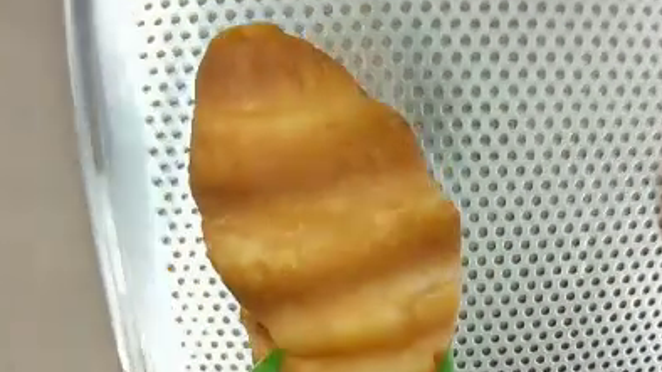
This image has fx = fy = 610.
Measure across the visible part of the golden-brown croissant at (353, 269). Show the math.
True size ≈ 4.6 cm
Edge pixels: (241, 309), (460, 232)
Size in pixels = √((460 − 241)² + (309 − 232)²) = 232 px
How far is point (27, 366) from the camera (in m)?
0.30
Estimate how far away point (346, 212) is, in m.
0.11
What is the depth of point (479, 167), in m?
0.26
